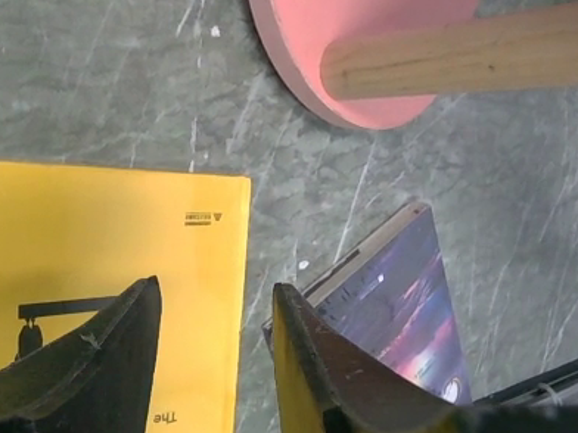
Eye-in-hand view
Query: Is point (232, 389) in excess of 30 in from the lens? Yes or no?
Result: No
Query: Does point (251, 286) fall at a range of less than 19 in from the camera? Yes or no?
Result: Yes
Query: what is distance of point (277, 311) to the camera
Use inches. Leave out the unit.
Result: 5.2
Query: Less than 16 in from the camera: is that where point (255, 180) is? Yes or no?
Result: Yes
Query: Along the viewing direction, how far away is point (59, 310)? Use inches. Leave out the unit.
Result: 9.0
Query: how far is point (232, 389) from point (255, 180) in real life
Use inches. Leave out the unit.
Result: 4.4
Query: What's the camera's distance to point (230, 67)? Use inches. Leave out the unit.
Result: 11.6
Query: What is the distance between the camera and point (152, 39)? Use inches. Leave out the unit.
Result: 10.3
